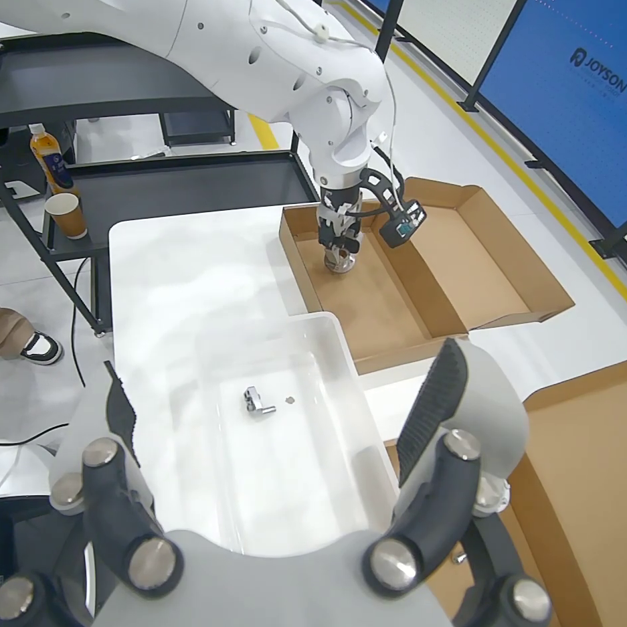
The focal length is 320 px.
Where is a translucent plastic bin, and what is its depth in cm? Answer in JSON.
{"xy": [305, 475], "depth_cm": 42.1}
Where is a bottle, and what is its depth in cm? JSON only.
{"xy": [46, 151], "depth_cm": 70.8}
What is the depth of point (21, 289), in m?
1.101
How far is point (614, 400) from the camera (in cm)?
39.4
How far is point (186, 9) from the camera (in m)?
0.238
